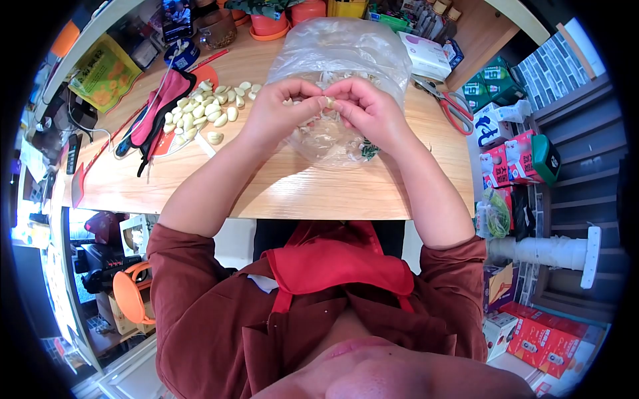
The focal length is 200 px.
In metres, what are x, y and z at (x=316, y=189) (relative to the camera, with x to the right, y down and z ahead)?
(-0.008, -0.022, 0.309)

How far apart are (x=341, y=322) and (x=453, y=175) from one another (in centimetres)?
31.3

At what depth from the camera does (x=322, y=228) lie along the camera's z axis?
1.838ft

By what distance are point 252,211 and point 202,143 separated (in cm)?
15.7

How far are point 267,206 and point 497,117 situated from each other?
1.450m

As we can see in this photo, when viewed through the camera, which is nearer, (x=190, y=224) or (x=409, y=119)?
(x=190, y=224)

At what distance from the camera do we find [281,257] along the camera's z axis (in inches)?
11.56

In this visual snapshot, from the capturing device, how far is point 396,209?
0.314m

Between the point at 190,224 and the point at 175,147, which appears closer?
the point at 190,224

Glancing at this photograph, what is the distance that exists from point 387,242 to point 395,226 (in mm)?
51

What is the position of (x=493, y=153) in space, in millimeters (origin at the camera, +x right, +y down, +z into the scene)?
(1152, -336, 975)

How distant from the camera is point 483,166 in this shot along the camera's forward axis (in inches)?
42.91

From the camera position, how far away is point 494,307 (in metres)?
0.828

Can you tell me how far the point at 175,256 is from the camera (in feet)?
0.676

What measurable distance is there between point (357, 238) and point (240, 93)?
0.436 meters

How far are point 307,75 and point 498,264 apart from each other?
156.3 cm

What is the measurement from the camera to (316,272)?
265 millimetres

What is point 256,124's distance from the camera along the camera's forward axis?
8.38 inches

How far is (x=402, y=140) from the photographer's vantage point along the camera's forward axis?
22.3 cm

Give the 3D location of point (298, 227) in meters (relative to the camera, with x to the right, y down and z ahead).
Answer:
(-0.064, 0.067, 0.559)
